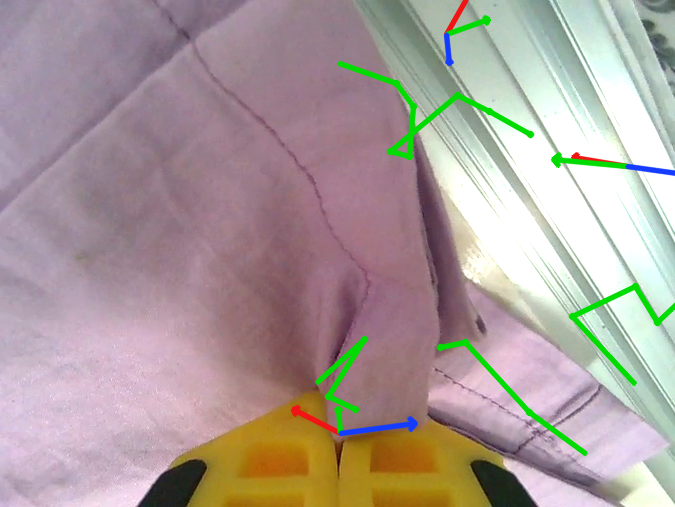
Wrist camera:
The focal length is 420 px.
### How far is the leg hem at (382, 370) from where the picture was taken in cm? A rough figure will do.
8

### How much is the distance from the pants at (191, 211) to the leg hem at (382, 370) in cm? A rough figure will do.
5

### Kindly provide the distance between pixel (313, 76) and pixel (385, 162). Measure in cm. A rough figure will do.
2

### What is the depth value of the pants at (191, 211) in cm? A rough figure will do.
8

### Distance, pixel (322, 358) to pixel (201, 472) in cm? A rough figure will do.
3

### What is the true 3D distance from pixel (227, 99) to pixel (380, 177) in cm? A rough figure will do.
3

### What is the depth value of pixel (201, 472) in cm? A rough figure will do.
6

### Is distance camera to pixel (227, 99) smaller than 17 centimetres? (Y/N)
Y.

